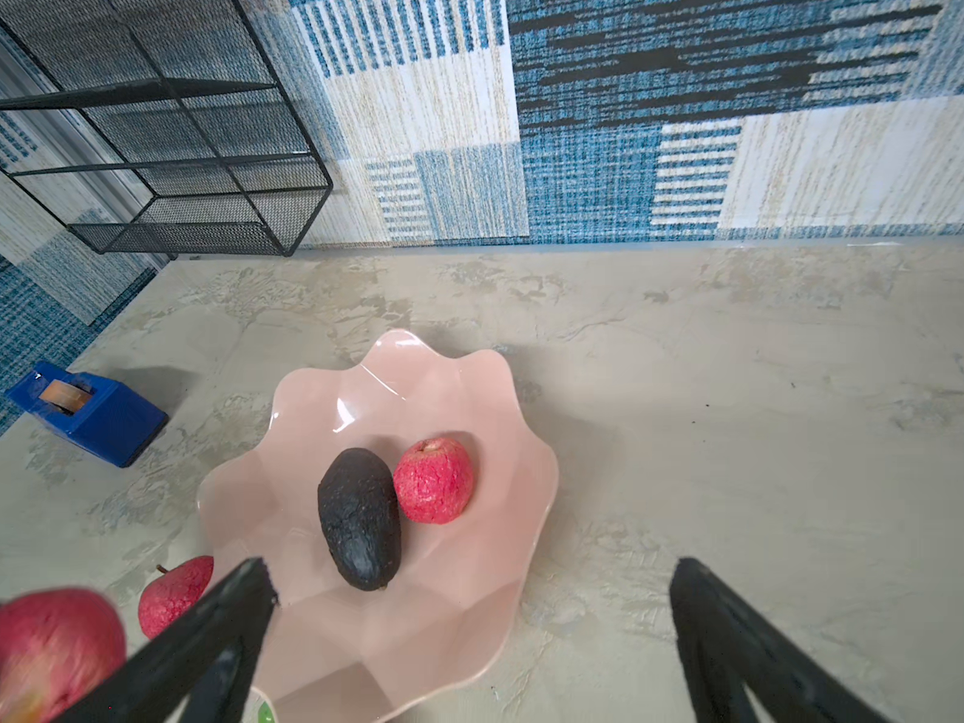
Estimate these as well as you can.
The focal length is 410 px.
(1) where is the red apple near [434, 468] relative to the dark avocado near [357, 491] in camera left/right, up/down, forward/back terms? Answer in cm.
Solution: right by 5.2, then up by 1.4, then forward by 0.1
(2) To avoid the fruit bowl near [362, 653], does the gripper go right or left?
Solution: right
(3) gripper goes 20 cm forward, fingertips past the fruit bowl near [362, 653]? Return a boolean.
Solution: True
